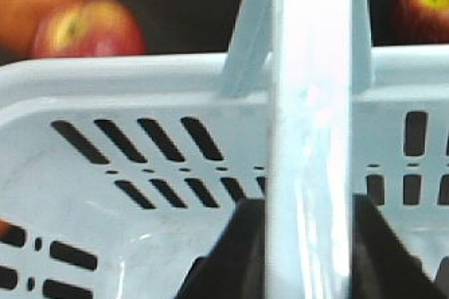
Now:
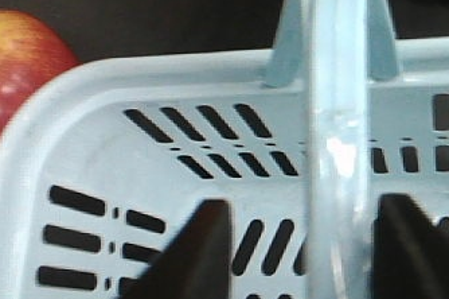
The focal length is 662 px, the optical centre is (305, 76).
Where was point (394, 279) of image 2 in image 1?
on the gripper
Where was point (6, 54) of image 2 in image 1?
[105, 28]
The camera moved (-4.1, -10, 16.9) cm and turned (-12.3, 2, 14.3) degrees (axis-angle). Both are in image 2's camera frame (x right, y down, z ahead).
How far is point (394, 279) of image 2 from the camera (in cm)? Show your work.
Same point in image 1: it moves with the camera, so can't triangulate
Estimated depth ≈ 11.2 cm
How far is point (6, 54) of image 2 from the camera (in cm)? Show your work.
Same point in image 1: (105, 28)
Lens distortion: small
Without the rotation = (105, 28) rotated by (12.3, -2, -14.3) degrees = (49, -62)
Disparity in y = -62 − 54 = -116 px
Pixels from centre = -62 − 76 = -138 px
Depth = (focal length × move down − pixels from centre × move ahead) / disparity = (662 × (-10) − (-138) × 16.9) / (-116) = (-6620 − (-2332.2)) / (-116) = -4287.8 / (-116) = 37.0 cm
